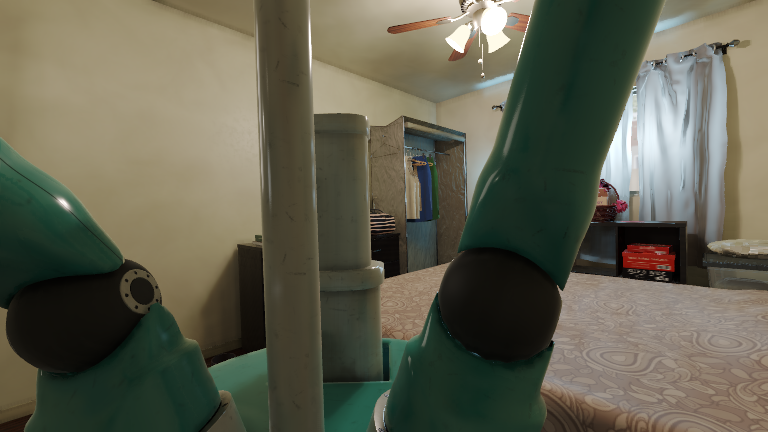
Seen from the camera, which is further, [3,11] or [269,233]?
[3,11]

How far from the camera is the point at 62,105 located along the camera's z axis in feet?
5.714

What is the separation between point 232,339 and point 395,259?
1.491 metres

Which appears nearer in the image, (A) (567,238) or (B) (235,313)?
(A) (567,238)

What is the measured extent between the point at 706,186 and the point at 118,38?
4.155m

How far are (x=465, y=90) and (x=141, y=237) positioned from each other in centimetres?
350.7

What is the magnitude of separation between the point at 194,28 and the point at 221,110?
0.567m

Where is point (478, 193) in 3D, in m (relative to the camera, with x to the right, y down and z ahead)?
(0.085, -0.020, 0.280)

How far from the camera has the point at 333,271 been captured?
1.554 ft

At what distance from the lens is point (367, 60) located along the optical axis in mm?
2930

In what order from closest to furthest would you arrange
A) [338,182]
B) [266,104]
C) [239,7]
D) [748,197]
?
[266,104] → [338,182] → [239,7] → [748,197]

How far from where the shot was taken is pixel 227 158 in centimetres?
234.7

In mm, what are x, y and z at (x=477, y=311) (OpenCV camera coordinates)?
(77, 79, 256)

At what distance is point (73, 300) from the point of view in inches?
10.29

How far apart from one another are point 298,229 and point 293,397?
5.95 inches

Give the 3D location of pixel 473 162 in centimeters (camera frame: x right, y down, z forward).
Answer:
(110.3, -65.9, 383.0)

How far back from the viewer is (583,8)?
0.700 ft

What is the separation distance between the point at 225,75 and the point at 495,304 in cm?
270.0

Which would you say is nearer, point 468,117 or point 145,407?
point 145,407

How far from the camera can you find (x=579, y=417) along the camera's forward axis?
2.246 ft

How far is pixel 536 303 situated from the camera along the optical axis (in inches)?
9.82

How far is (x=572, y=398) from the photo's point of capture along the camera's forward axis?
71.4cm

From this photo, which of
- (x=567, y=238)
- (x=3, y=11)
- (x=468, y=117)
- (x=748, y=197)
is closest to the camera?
(x=567, y=238)
